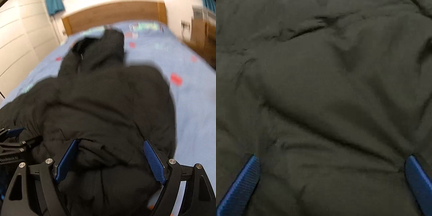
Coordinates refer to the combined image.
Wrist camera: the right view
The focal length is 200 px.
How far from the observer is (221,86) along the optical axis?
5.18 inches

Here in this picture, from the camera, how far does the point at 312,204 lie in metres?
0.093

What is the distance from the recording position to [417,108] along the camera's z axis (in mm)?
109

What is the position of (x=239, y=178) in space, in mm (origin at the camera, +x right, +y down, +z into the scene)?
(-39, 32, 84)

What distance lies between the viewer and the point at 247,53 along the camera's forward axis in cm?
15.5

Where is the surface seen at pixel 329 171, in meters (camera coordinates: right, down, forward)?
(0.003, 0.033, 0.102)

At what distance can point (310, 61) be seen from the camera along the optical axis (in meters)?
0.123

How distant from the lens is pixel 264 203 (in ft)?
0.309

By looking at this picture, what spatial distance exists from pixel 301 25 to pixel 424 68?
113 millimetres

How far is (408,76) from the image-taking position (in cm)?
11.3

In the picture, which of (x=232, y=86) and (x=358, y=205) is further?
(x=232, y=86)

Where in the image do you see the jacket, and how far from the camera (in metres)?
[335, 61], 0.121 metres

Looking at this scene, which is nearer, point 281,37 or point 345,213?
point 345,213

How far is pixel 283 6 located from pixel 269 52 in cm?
7.1

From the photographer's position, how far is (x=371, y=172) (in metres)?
0.103

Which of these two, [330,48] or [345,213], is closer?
[345,213]

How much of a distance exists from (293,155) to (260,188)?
2.6 cm
